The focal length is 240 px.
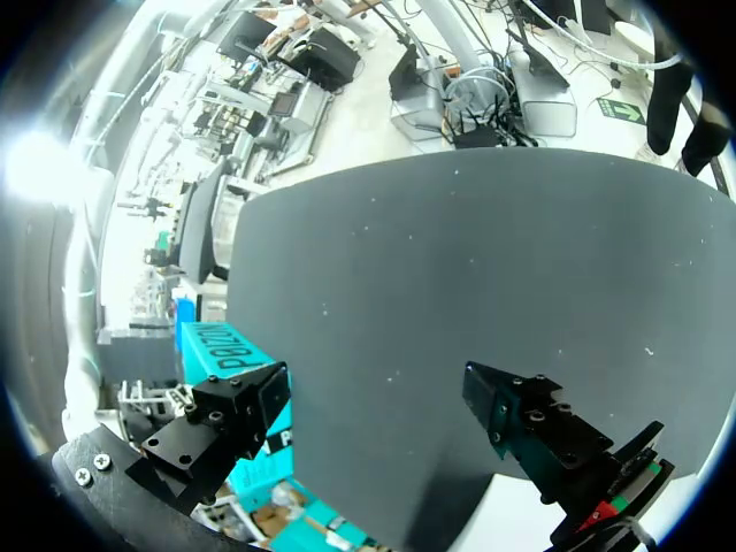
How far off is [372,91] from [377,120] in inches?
14.95

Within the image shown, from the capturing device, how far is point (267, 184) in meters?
2.164

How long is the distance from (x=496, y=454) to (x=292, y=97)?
226.2 centimetres

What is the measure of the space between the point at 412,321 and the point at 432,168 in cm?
19.5

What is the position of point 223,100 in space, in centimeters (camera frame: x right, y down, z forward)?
(-127.2, -153.6, 130.0)

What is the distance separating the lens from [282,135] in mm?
1913

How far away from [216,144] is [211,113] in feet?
1.746

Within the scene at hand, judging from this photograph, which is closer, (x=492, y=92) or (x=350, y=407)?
(x=350, y=407)

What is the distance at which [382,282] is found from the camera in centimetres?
31.5

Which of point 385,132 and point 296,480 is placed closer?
point 296,480

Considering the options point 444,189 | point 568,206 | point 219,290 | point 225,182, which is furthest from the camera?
point 219,290

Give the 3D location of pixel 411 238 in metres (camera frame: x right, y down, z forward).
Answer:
(0.045, -0.055, 0.295)

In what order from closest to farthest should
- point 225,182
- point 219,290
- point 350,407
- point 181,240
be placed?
1. point 350,407
2. point 225,182
3. point 219,290
4. point 181,240

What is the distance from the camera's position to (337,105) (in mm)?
1630

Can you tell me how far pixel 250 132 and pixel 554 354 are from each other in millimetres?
2663

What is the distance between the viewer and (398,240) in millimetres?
305

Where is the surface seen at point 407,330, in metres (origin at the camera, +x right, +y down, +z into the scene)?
(0.039, 0.057, 0.287)

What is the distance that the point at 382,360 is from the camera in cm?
30.6

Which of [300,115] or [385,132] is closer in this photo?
[385,132]

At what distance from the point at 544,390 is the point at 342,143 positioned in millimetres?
1801

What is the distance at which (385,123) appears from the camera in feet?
4.223

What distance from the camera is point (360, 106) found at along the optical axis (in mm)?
1453

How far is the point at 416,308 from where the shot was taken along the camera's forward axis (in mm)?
282
